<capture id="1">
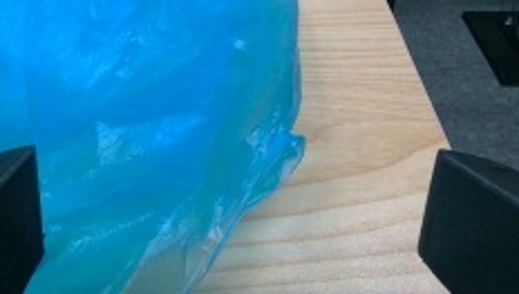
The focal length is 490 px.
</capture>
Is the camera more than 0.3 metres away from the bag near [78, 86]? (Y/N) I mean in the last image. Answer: N
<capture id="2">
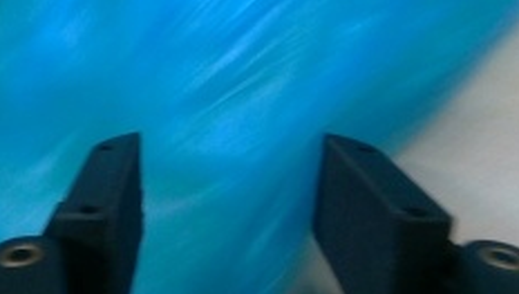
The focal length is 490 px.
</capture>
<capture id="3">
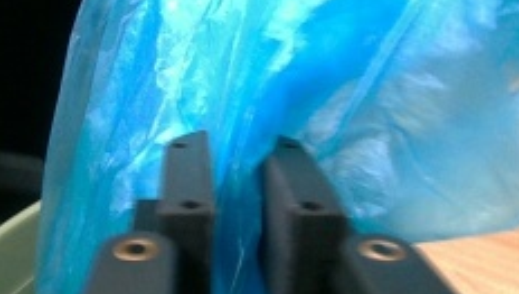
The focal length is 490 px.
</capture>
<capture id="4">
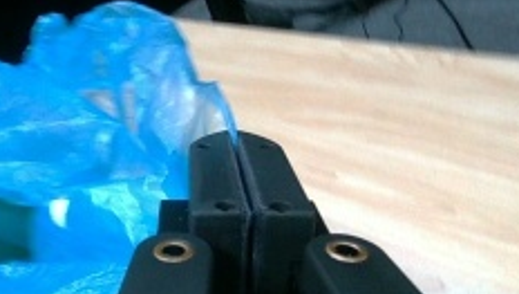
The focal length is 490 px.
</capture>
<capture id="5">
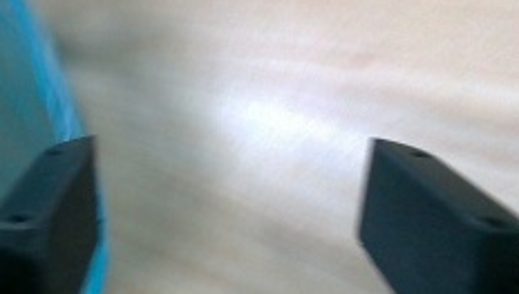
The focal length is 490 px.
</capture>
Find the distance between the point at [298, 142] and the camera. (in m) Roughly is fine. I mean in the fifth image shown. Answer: 0.20
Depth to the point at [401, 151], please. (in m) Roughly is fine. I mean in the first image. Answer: 0.18
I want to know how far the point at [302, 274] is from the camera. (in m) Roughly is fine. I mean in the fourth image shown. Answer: 0.08
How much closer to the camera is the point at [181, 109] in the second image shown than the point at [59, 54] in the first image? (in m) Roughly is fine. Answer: 0.05
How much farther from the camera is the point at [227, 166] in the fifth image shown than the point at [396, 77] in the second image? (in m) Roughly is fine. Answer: 0.07
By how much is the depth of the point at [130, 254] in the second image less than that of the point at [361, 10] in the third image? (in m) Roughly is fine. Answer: 0.03
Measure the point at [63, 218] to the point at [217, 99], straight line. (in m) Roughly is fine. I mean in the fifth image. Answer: 0.14
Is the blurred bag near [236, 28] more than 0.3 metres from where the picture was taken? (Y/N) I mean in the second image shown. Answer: N
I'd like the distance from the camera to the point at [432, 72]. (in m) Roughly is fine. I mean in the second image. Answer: 0.13
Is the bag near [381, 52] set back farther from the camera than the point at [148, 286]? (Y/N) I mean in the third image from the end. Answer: Y
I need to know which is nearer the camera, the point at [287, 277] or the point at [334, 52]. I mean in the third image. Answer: point at [287, 277]
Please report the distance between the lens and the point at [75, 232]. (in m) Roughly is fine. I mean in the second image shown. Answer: 0.07
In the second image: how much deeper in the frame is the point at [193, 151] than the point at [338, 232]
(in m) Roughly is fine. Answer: 0.04
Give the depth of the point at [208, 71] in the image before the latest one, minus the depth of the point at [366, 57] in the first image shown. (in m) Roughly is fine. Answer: 0.41
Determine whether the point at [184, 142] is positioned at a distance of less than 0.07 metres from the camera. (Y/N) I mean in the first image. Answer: N
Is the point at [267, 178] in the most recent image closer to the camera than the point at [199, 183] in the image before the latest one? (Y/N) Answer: N
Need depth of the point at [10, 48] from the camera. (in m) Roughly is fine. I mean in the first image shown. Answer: 0.20
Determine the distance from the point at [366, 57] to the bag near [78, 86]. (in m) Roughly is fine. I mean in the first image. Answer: 0.12
